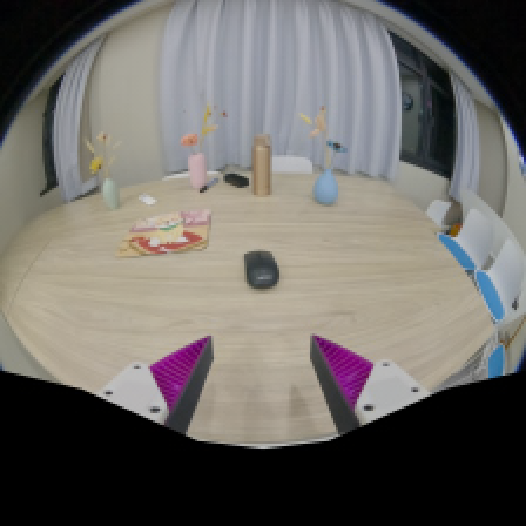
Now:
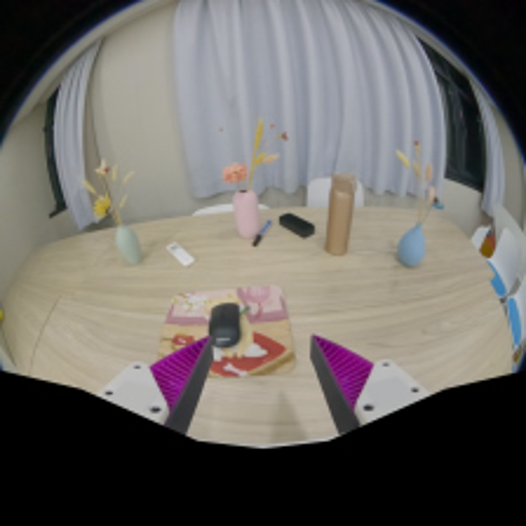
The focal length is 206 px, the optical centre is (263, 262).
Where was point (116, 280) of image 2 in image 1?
[98, 219]
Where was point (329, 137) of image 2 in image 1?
[283, 122]
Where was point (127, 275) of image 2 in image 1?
[107, 215]
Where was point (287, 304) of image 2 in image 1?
[212, 218]
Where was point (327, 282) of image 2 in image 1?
[246, 208]
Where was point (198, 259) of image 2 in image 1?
[159, 201]
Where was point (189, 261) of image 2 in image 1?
[152, 202]
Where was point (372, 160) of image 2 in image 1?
[321, 141]
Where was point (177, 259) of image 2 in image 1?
[144, 202]
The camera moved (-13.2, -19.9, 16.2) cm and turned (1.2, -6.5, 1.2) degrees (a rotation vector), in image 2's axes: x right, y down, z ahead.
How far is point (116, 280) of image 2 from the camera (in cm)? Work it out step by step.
Match in image 1: (98, 219)
Lens distortion: too large to triangulate
Depth by eye ~ 51.2 cm
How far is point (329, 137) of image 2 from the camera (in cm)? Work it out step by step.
Match in image 1: (283, 122)
Lens distortion: too large to triangulate
Depth by eye ~ 94.3 cm
